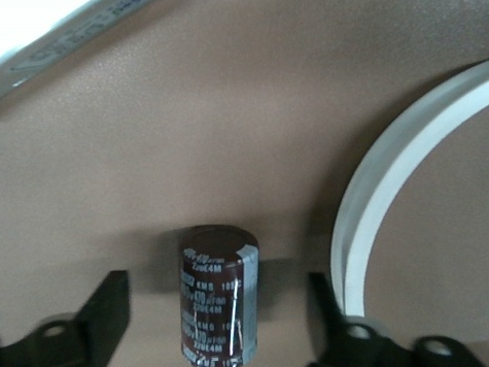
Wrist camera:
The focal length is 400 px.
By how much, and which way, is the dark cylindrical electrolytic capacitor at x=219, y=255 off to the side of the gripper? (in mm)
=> Right: 3 mm.
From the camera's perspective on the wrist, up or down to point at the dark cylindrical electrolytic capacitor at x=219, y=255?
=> Up.
